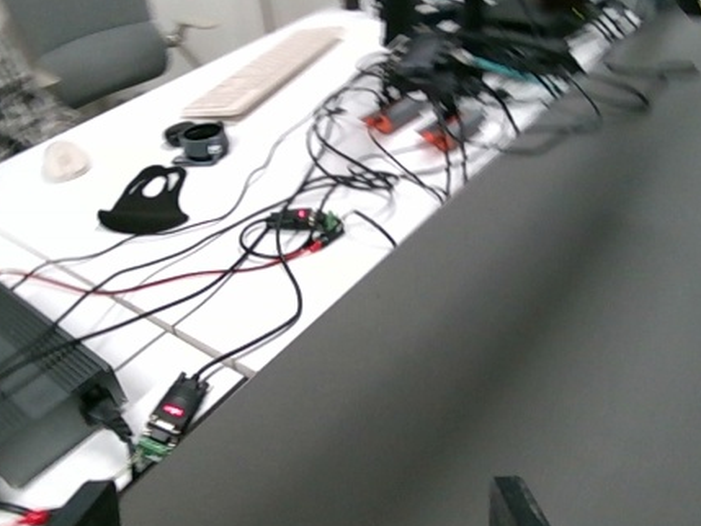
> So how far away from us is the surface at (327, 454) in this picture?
527 mm
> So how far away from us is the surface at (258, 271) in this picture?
743 mm
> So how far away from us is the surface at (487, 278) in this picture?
689 mm
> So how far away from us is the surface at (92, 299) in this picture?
726 mm
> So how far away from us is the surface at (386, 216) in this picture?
811 mm
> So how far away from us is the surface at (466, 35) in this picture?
1046 mm
